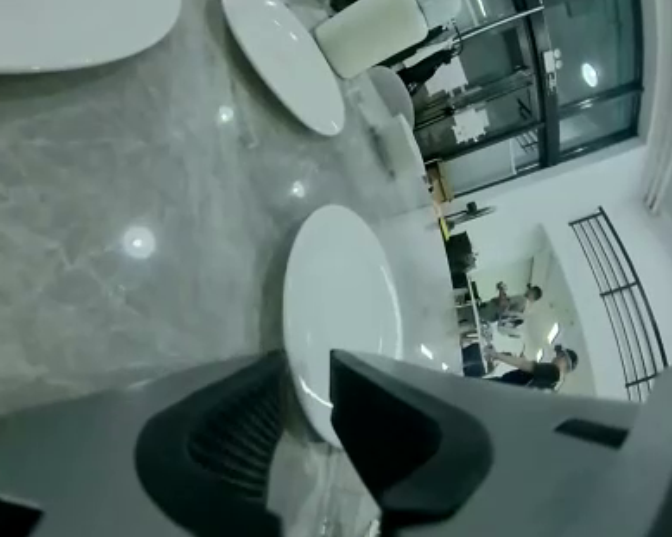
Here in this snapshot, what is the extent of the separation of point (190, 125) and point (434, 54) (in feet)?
10.06

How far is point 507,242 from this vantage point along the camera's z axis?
190.01 inches

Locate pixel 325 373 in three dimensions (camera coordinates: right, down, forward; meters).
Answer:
(-0.004, 0.053, 0.129)

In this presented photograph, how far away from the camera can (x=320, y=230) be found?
0.483 ft

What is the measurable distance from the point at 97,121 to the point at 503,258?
20.846 feet

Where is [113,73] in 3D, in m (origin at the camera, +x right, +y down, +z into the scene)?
(-0.081, -0.069, 0.057)

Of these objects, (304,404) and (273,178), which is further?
(273,178)

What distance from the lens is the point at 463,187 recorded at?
4168 millimetres

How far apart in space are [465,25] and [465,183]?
2.51 meters

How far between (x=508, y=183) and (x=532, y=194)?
0.46 metres

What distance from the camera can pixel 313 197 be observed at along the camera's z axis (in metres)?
0.17

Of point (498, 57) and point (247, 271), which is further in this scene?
point (498, 57)

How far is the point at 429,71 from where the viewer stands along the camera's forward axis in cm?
222.0

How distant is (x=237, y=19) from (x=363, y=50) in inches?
8.25

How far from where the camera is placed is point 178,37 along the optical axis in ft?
0.27

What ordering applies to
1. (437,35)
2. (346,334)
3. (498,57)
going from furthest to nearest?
(498,57) → (437,35) → (346,334)

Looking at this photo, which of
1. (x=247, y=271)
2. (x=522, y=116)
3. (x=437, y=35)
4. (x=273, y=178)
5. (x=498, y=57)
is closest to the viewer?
(x=247, y=271)

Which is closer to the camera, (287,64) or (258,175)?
(258,175)

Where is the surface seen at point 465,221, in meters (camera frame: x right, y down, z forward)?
(2.303, -0.764, 4.385)

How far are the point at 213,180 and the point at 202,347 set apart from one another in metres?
0.07

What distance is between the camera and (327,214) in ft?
0.51

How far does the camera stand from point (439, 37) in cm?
196.5

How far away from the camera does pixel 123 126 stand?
0.207 ft
